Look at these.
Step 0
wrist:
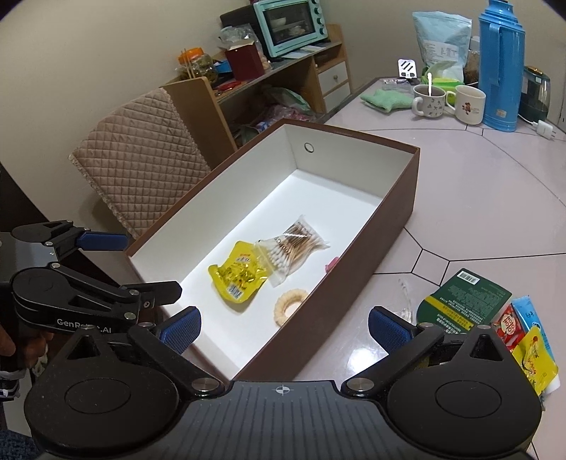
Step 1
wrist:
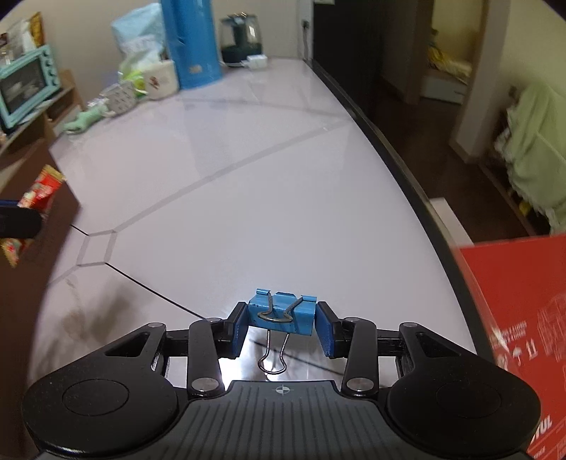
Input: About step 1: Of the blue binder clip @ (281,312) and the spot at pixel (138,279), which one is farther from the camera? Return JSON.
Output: {"result": "spot at pixel (138,279)"}
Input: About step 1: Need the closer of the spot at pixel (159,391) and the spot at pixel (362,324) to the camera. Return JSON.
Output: {"result": "spot at pixel (159,391)"}
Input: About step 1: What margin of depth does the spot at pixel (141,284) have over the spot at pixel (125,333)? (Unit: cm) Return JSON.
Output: {"result_cm": 3.2}
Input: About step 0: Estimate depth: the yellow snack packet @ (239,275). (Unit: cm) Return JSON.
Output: {"result_cm": 36.0}
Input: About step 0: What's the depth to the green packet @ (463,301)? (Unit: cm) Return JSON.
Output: {"result_cm": 24.9}
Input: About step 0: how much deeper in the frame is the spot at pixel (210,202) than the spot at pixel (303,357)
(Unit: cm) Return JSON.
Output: {"result_cm": 12.1}
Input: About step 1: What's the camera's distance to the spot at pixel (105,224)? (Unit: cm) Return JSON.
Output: {"result_cm": 27.7}
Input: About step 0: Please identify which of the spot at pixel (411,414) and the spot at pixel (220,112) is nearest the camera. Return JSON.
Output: {"result": "spot at pixel (411,414)"}
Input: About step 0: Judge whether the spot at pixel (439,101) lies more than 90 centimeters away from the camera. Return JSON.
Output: {"result": false}
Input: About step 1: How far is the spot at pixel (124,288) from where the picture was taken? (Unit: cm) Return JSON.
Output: {"result_cm": 22.5}
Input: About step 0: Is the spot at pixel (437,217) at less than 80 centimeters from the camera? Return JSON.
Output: {"result": true}
